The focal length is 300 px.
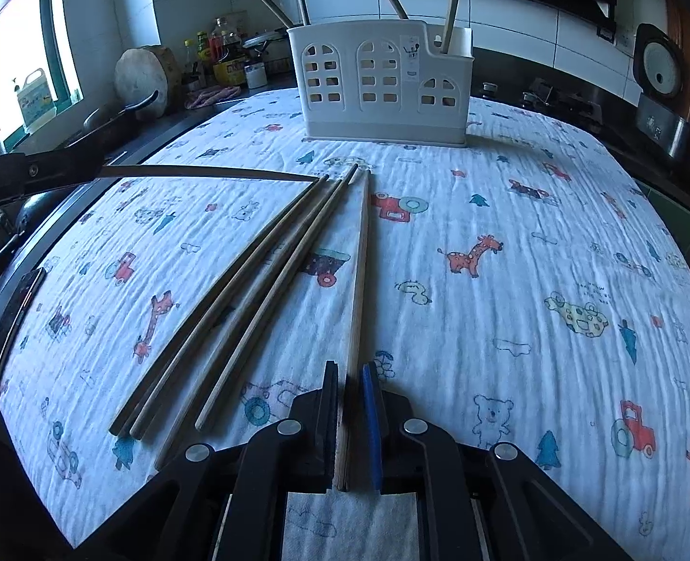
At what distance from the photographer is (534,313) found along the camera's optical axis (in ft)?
0.47

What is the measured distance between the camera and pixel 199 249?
0.667ft

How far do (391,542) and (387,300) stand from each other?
0.12m

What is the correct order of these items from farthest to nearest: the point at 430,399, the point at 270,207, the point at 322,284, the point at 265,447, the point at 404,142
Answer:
the point at 404,142 > the point at 270,207 > the point at 322,284 > the point at 430,399 > the point at 265,447

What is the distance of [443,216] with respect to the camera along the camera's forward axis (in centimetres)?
20.3

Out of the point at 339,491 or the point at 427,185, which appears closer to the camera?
the point at 339,491

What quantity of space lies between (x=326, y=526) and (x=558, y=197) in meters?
0.31

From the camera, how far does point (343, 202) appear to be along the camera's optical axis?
0.733 feet

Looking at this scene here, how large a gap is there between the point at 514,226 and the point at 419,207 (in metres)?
0.07

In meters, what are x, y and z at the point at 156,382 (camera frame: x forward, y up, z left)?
(0.130, -0.054, 0.103)

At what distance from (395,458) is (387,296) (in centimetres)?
9.9

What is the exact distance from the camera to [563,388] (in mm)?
111

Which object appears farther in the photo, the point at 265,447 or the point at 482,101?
the point at 482,101

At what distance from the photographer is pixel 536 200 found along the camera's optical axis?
0.713ft

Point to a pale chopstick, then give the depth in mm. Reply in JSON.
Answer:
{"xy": [359, 277], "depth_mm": 165}

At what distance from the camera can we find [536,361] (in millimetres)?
123

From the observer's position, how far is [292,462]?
0.07 m

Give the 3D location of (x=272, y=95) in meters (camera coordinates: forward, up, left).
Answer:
(0.564, 0.420, 0.163)
